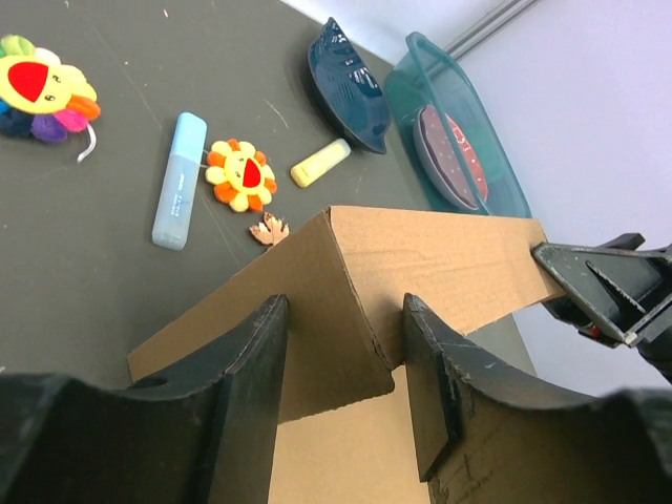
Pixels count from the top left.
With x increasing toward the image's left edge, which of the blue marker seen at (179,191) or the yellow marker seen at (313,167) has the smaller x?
the yellow marker
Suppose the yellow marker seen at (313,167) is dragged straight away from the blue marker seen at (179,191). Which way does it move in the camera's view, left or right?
right
